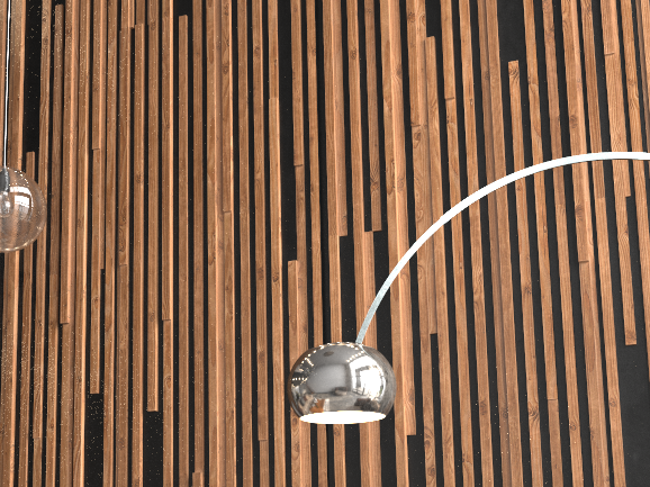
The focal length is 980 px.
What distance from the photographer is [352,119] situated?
4898mm

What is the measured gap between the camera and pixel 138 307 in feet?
16.4

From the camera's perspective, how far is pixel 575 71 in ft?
15.0

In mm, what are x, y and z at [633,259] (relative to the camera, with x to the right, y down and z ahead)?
(1326, 72, 4283)

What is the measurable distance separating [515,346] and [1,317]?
9.06 ft

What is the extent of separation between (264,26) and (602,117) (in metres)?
1.79

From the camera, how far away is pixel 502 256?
4450 millimetres

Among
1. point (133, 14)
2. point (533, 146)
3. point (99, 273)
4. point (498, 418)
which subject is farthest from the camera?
point (133, 14)

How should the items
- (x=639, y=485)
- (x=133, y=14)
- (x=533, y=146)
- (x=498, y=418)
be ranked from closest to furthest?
(x=639, y=485)
(x=498, y=418)
(x=533, y=146)
(x=133, y=14)

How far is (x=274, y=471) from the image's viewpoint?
450 cm

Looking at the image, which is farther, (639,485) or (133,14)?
(133,14)

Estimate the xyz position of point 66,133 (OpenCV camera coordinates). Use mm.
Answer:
(-1384, -578, 5442)

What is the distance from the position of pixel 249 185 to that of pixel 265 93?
48 cm

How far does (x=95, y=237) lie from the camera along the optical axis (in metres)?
5.23

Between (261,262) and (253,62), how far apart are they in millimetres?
1053

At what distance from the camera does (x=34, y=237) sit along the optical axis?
2807 mm

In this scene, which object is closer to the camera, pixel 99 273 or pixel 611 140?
pixel 611 140

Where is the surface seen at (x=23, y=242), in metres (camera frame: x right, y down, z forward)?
(-0.84, 0.00, 2.78)

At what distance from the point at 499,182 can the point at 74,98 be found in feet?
10.3

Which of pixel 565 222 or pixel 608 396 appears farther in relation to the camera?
pixel 565 222

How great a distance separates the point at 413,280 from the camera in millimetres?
4588

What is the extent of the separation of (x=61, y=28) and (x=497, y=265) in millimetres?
2837

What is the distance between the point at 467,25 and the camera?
4.84 meters
